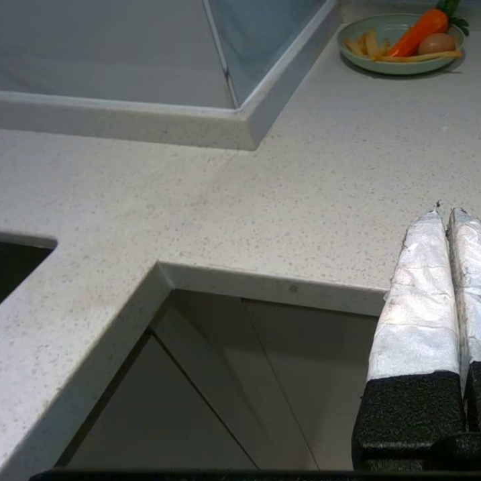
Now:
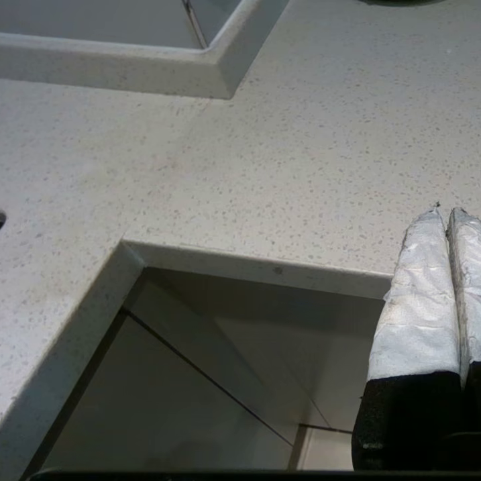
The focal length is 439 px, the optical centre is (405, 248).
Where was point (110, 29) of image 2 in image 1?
[159, 92]
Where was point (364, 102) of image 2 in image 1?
[370, 154]
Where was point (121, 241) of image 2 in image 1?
[157, 262]
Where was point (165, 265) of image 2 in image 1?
[191, 286]
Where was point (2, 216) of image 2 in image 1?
[53, 242]
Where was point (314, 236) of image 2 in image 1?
[326, 259]
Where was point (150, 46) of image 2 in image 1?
[191, 106]
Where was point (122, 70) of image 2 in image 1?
[165, 126]
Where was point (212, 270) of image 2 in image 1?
[234, 290]
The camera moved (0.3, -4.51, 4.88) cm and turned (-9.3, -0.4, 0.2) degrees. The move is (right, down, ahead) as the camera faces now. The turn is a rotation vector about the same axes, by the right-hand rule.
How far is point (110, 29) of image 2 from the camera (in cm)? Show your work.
Match in image 1: (159, 92)
Lens distortion: small
Corrected for the turn = (159, 92) rotated by (9.3, 0.4, -0.2) degrees = (144, 8)
Shift in x = 144 - 110 = 34 px
Pixels from centre = 144 - 405 = -261 px
Depth = (focal length * move right - pixels from centre * move ahead) / shift = (439 * 0.3 - (-261) * 4.88) / 34 = (131.7 - (-1273.68)) / 34 = 1405.38 / 34 = 41.3 cm
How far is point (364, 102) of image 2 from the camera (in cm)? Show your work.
Match in image 1: (370, 154)
Lens distortion: small
Corrected for the turn = (370, 154) rotated by (9.3, 0.4, -0.2) degrees = (371, 76)
Shift in y = 76 - 102 = -26 px
Pixels from centre = 76 - 248 = -172 px
Depth = (focal length * move down - pixels from centre * move ahead) / shift = (439 * (-4.51) - (-172) * 4.88) / (-26) = (-1979.89 - (-839.36)) / (-26) = -1140.53 / (-26) = 43.9 cm
